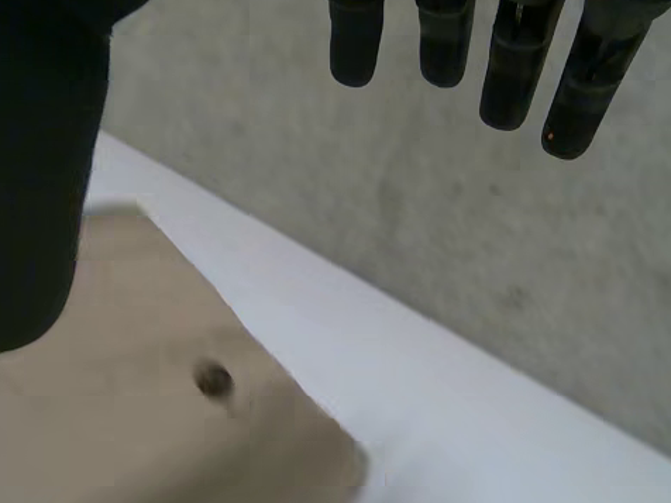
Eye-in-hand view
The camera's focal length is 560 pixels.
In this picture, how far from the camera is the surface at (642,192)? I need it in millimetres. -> Close to 543 mm.
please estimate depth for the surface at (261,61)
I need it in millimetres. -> The surface at (261,61) sits about 728 mm away.
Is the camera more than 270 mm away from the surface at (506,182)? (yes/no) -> Yes.
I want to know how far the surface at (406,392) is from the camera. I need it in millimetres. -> 486 mm.
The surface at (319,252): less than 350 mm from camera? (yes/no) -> No.
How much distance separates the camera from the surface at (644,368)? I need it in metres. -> It's 0.556 m away.
